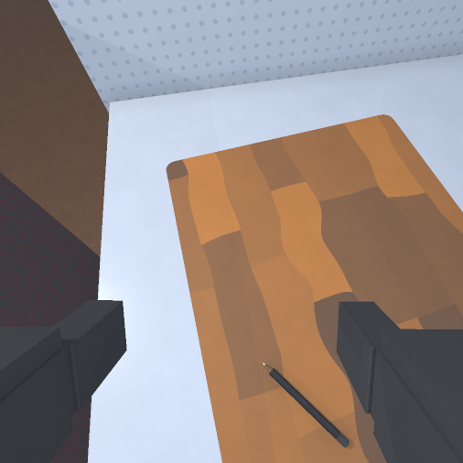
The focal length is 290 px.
Should the TCP slide left or right to align with the pencil seen at (x=307, y=406)?
=> right
sideways and vertical correction to aim the gripper at the spot at (x=274, y=358), in millimeters? Leave out the unit. Count right and up as positive.
=> +31, -133
Is the pencil seen at (x=307, y=406) still farther away than 400 mm along the line the tool tip is pointing? Reply YES or NO.
=> NO.
What side-to-side motion aligns the claw with the spot at (x=312, y=323), in millimeters? Leave out the unit. Positive means right.
=> +75
Tell me if the spot at (x=288, y=161) is further right than the fingers. Reply YES or NO.
=> YES.
